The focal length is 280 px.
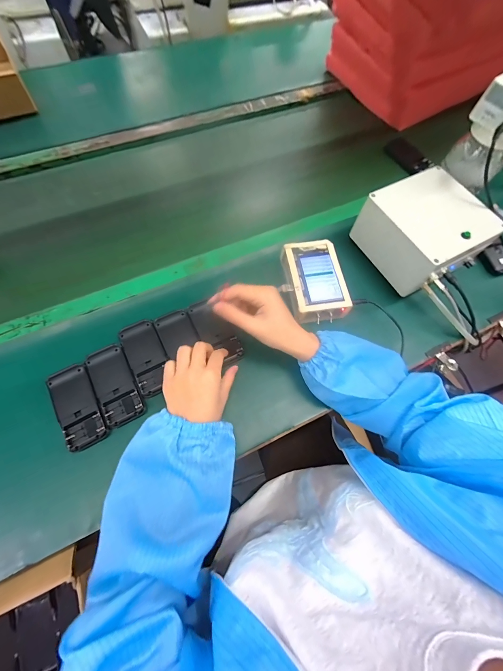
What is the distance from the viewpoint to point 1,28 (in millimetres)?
704

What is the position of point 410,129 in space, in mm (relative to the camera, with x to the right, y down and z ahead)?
(363, -468, 627)

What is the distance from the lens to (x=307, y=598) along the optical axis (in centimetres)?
23.4

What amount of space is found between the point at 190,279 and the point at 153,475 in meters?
0.340

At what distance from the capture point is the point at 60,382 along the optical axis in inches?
15.64

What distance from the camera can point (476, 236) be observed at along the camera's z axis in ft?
1.353

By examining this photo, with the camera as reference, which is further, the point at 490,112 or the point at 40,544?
the point at 490,112

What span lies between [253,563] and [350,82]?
1.005 m

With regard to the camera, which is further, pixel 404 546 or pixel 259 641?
pixel 404 546

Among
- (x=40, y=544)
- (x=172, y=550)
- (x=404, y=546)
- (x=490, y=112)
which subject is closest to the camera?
(x=404, y=546)

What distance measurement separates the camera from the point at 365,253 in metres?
0.505

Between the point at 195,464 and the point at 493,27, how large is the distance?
88.4cm

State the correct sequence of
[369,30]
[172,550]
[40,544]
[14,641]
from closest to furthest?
[172,550] < [40,544] < [14,641] < [369,30]

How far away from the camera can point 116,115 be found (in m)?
0.850

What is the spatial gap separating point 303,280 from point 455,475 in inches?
12.53

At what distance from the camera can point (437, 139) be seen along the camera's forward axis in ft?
1.918

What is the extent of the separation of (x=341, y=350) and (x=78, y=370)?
1.247 feet

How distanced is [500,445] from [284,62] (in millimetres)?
1223

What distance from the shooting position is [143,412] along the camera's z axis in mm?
395

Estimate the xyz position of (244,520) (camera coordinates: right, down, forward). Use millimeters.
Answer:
(-11, 303, 450)

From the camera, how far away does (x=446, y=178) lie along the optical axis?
0.462m

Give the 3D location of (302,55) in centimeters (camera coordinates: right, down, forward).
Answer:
(16.8, -92.4, 91.1)
